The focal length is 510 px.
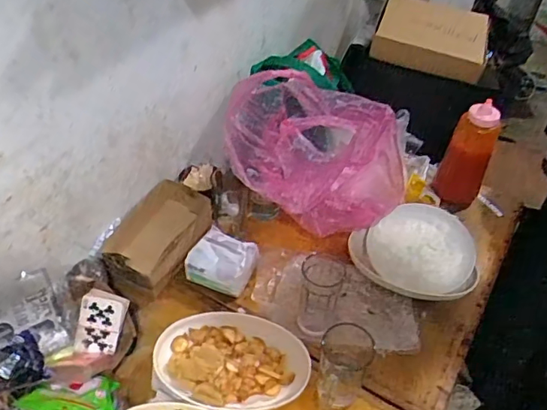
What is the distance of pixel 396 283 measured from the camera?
0.87m

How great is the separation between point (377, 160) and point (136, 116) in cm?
41.1

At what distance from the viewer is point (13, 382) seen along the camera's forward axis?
0.62m

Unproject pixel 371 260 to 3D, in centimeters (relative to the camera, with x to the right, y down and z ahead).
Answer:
(17.2, 9.8, 89.2)

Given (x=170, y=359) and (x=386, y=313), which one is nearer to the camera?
(x=170, y=359)

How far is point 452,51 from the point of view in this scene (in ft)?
3.61

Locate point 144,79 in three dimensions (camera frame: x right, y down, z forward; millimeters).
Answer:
(-194, -189, 767)

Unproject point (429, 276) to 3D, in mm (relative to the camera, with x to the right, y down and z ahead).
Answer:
(271, 125, 885)

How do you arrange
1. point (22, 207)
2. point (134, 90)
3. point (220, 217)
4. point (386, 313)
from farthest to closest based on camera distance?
point (220, 217) > point (386, 313) > point (134, 90) > point (22, 207)

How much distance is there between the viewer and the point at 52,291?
0.71 m

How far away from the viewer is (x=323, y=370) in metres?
0.77

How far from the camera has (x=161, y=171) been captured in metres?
0.92

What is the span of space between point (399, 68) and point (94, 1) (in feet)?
2.21

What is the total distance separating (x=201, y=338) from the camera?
31.38 inches

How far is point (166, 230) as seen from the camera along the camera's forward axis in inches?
35.70

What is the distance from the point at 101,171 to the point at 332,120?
386mm

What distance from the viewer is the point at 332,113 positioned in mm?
865

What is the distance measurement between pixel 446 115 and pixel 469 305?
0.54 meters

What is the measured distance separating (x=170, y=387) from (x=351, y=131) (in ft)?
1.64

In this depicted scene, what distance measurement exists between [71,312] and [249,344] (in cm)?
27.0

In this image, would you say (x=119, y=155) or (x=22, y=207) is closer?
(x=22, y=207)

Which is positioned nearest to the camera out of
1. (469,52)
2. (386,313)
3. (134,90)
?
(134,90)

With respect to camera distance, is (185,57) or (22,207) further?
(185,57)
